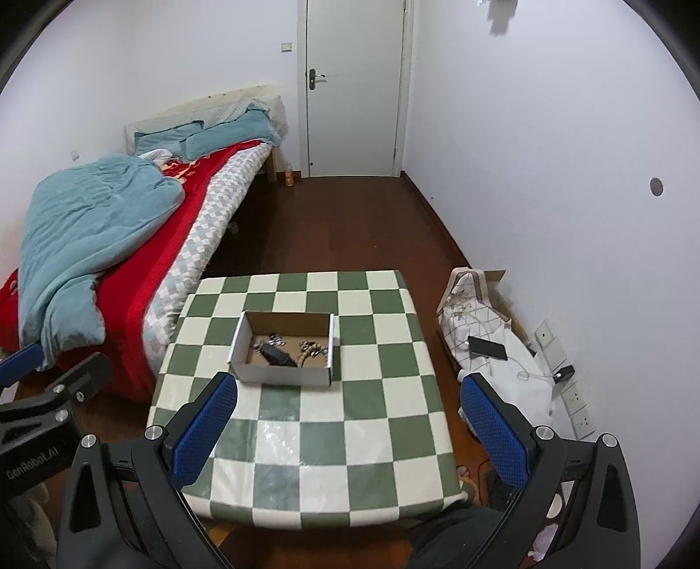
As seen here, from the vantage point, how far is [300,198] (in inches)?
79.77

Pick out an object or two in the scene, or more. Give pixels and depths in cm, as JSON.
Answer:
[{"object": "white quilted bag", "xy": [467, 315], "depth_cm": 92.7}, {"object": "dark phone", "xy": [487, 348], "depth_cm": 82.3}]

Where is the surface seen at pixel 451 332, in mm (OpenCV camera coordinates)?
(364, 125, 896)

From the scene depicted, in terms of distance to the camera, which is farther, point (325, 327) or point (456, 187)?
point (456, 187)

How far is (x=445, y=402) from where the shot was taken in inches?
35.08

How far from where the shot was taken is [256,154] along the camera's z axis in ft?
4.929

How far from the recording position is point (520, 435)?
0.064m

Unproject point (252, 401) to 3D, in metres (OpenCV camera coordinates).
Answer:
(-0.176, 0.192, 0.449)

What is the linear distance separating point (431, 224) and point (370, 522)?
5.982 feet

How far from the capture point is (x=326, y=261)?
1468 millimetres

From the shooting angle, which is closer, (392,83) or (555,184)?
(555,184)

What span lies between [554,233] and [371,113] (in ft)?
6.273

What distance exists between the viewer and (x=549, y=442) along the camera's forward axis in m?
0.058

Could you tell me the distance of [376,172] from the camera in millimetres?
2378

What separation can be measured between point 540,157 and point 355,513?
1.150 meters

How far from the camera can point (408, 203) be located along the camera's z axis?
6.655 feet

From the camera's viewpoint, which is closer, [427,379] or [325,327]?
[427,379]

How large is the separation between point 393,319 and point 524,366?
536 mm
